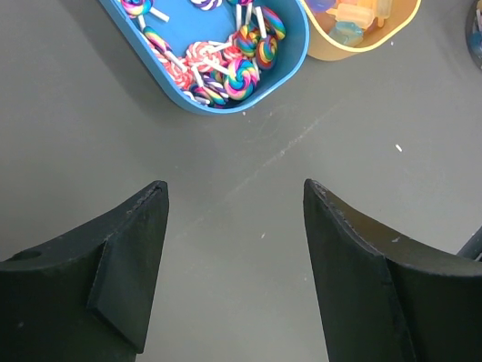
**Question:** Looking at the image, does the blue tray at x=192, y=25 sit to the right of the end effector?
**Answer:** nope

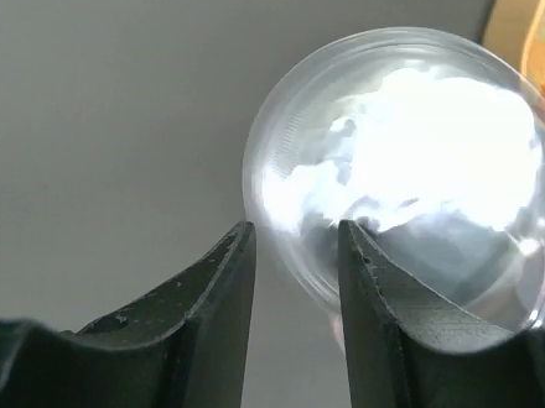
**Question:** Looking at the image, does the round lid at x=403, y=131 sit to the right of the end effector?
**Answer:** yep

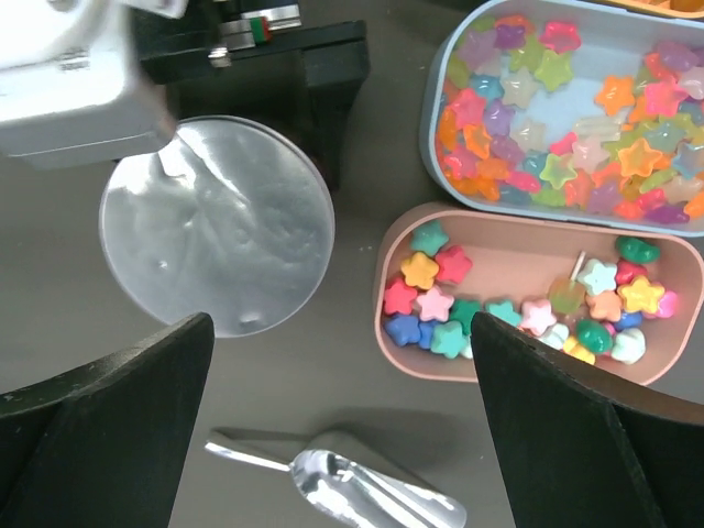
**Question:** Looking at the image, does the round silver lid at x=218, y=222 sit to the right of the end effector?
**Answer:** nope

